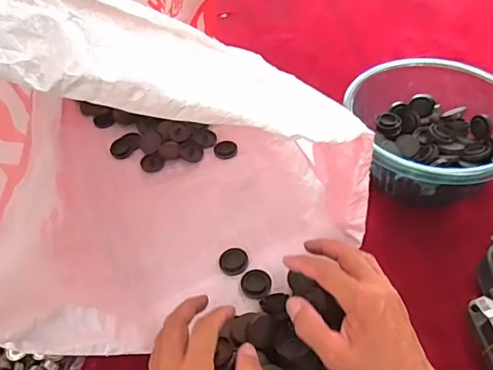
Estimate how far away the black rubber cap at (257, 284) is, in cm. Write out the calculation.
Endpoints: (240, 284), (271, 284)
True span ~ 3.4 cm
Apparent span = 271 - 240 = 31 px
Focal length ~ 460 px
Depth = focal length * true span / apparent span = 460 * 3.4 / 31 = 50.5 cm
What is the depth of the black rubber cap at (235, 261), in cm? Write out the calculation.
Endpoints: (218, 261), (248, 261)
True span ~ 3.4 cm
Apparent span = 248 - 218 = 30 px
Depth = focal length * true span / apparent span = 460 * 3.4 / 30 = 52.1 cm
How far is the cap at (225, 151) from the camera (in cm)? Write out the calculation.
Endpoints: (213, 150), (237, 150)
True span ~ 3.3 cm
Apparent span = 237 - 213 = 24 px
Depth = focal length * true span / apparent span = 460 * 3.3 / 24 = 63.2 cm
